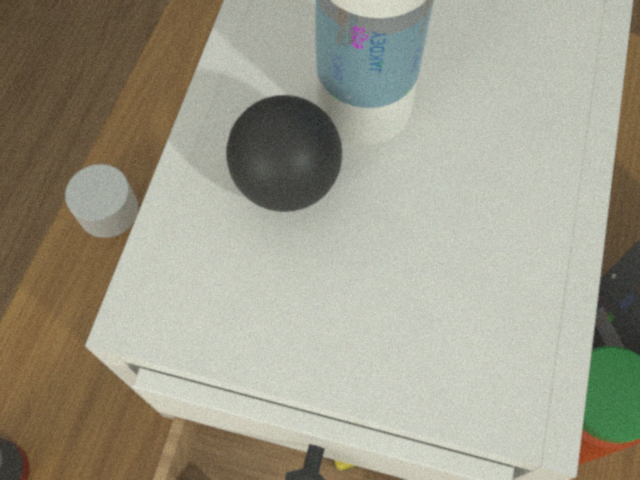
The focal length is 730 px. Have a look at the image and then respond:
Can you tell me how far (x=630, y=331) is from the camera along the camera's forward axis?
0.51m

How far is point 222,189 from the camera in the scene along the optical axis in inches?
17.19

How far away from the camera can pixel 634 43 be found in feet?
2.44

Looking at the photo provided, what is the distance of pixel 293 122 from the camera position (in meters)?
0.38

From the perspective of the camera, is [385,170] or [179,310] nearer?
[179,310]

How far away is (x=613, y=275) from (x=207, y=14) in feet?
1.58

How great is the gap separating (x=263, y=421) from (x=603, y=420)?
0.727 feet

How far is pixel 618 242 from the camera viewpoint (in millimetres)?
656

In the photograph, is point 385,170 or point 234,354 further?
point 385,170

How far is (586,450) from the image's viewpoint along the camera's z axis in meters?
0.50

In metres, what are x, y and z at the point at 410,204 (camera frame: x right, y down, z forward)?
(0.053, -0.021, 0.433)

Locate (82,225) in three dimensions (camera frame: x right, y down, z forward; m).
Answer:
(-0.210, -0.013, 0.647)

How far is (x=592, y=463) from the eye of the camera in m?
0.58

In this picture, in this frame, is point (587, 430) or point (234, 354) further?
point (587, 430)

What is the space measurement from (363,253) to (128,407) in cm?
28.5

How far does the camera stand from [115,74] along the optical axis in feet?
5.28

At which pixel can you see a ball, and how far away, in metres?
(284, 153), 0.377 metres

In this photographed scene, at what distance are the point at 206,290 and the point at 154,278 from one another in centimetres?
3.1
